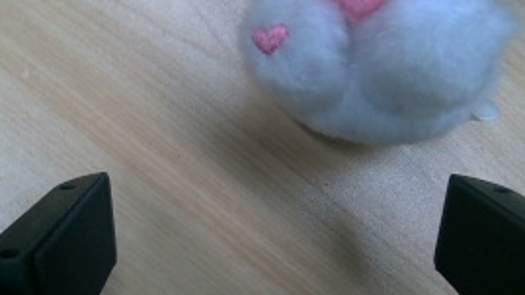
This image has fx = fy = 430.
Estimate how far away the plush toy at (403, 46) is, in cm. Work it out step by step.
Actual size ≈ 4.7 cm
Edges: (241, 46), (504, 46)
Apparent size = 504 − 241 = 263 px
Depth = focal length × actual size / apparent size = 430 × 4.7 / 263 = 7.7 cm
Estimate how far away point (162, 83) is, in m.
0.12
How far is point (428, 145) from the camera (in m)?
0.12
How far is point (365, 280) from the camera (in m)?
0.12
